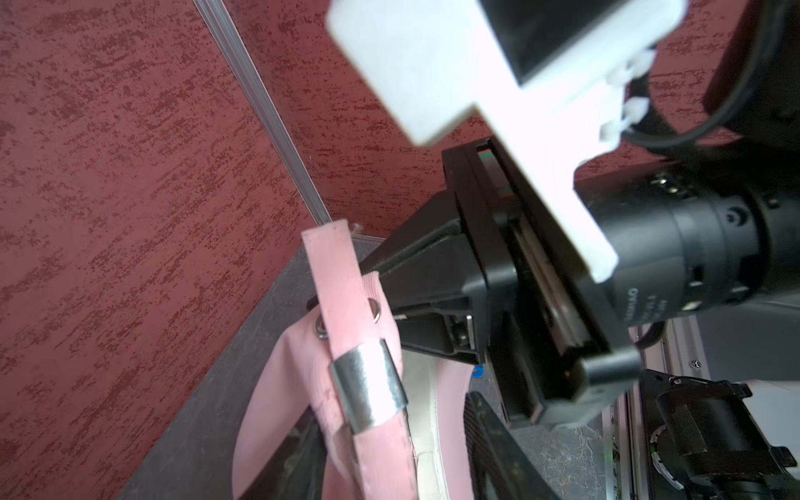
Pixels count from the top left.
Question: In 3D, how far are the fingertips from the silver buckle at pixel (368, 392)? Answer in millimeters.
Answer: 20 mm

